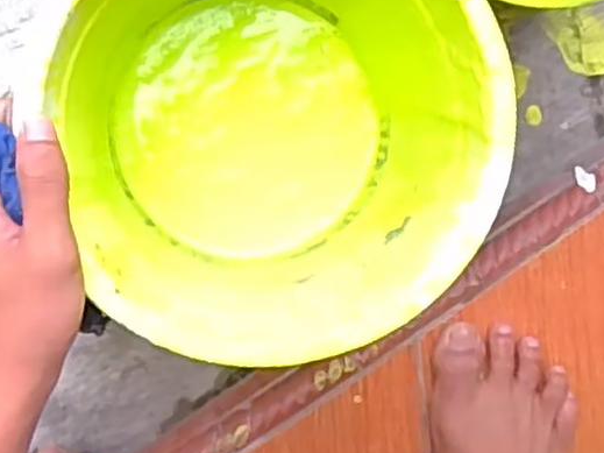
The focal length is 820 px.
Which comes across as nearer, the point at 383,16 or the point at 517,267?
the point at 383,16

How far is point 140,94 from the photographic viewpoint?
52.5cm

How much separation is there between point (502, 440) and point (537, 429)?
0.026 metres

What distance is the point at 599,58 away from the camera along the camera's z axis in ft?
1.958

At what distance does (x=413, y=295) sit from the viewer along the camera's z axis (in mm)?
389

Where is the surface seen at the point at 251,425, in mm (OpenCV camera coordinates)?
(-33, 130, 542)

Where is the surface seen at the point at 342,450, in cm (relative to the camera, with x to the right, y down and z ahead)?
(2.7, 14.7, 54.8)

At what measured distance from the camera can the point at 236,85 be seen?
1.796 feet

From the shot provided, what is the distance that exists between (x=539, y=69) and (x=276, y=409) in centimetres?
30.4

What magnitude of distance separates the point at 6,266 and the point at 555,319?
0.367 meters

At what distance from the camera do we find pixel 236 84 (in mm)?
547

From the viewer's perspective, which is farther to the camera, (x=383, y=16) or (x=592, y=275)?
(x=592, y=275)

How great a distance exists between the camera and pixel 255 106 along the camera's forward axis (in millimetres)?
553

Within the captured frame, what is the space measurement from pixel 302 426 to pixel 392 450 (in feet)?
0.210

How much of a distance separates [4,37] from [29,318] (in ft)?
0.870

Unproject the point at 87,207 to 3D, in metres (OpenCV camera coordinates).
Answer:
(-0.109, -0.010, 0.414)

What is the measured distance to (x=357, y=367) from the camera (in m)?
0.545

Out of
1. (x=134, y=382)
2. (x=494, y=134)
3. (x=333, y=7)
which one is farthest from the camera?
(x=134, y=382)

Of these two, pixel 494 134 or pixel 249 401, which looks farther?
pixel 249 401

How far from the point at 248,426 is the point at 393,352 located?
0.352 feet

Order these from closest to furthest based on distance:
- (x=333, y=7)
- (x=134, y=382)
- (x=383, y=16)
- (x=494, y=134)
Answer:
1. (x=494, y=134)
2. (x=383, y=16)
3. (x=333, y=7)
4. (x=134, y=382)

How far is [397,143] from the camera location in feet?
1.736

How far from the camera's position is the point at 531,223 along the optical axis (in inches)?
21.80
